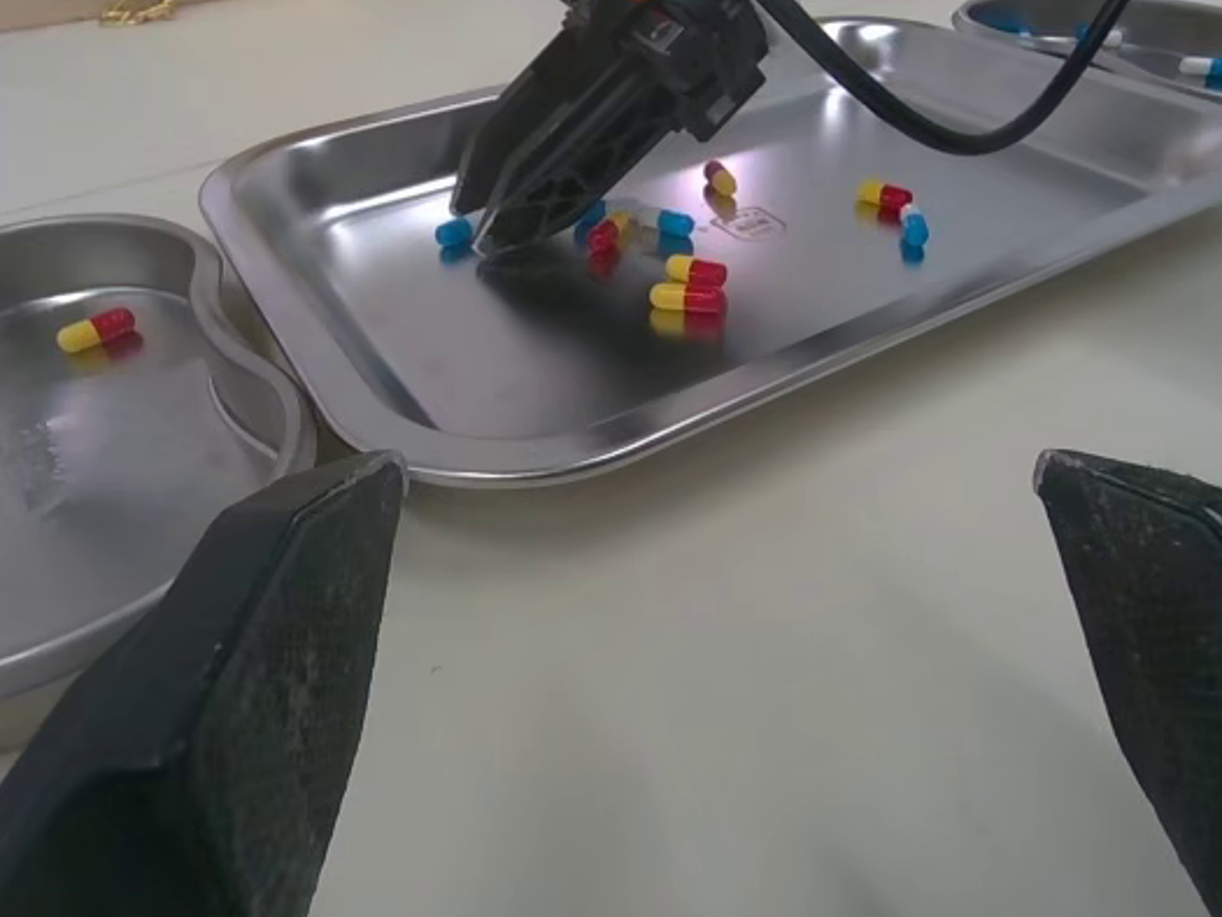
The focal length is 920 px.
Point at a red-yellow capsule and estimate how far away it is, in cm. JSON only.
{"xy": [117, 322], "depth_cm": 25.0}
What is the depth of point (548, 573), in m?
0.170
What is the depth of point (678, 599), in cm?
16.5
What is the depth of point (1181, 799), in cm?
7.8
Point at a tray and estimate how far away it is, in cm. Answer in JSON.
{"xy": [515, 371], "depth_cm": 23.3}
